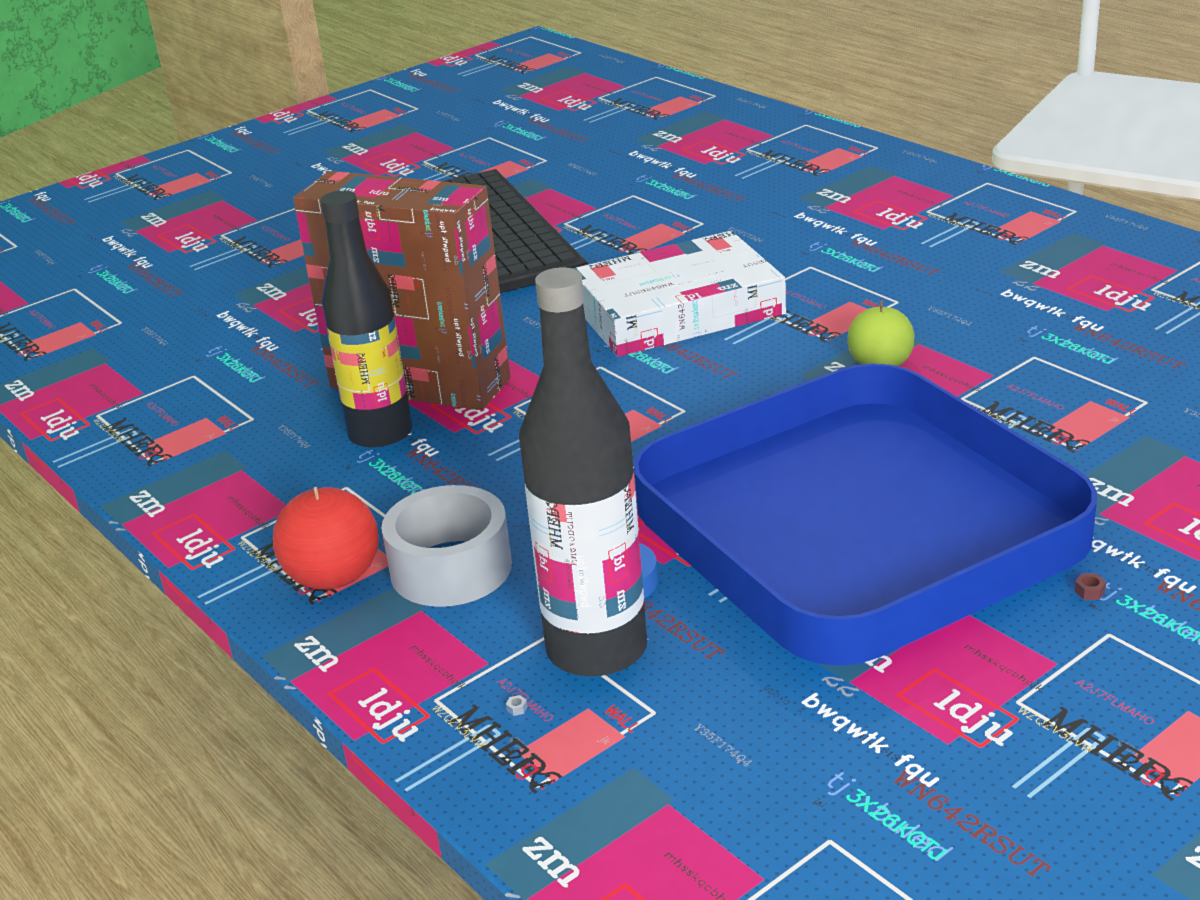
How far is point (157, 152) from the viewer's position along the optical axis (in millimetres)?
2131

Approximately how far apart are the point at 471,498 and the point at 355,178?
36.2 centimetres

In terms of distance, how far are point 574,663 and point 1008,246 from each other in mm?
792

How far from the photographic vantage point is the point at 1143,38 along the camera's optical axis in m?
4.273

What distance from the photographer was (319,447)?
1458 mm

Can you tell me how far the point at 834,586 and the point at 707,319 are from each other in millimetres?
429

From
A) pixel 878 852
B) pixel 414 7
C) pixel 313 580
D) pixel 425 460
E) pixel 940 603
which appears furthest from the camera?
pixel 414 7

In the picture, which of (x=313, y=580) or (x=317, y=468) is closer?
(x=313, y=580)

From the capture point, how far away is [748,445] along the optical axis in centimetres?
139.7

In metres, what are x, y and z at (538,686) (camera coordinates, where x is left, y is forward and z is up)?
(0.044, 1.153, -0.170)

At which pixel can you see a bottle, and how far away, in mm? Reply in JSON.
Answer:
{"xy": [362, 332], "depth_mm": 1388}

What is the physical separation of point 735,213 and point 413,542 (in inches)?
27.38

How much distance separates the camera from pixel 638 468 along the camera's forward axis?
51.51 inches

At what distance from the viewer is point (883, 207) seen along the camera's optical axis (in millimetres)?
1800

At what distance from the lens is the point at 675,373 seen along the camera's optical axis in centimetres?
152.0

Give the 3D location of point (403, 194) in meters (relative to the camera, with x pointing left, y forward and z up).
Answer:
(0.175, 1.428, 0.228)

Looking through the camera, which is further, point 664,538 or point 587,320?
point 587,320

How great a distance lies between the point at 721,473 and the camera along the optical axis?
1.363 meters
